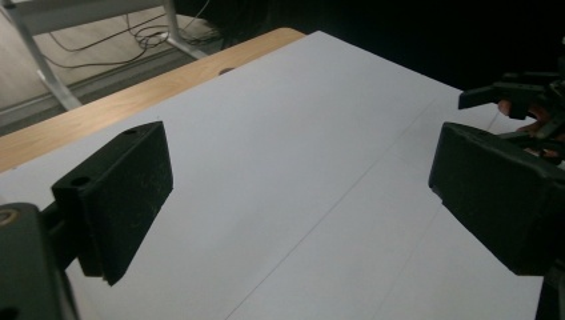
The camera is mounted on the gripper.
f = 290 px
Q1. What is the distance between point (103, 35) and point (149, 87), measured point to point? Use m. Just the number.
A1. 2.04

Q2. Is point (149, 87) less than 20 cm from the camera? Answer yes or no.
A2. no

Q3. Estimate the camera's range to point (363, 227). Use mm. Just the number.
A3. 312

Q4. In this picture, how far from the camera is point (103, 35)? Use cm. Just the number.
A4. 207

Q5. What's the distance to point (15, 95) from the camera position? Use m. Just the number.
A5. 1.52

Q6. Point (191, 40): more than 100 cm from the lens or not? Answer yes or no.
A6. yes

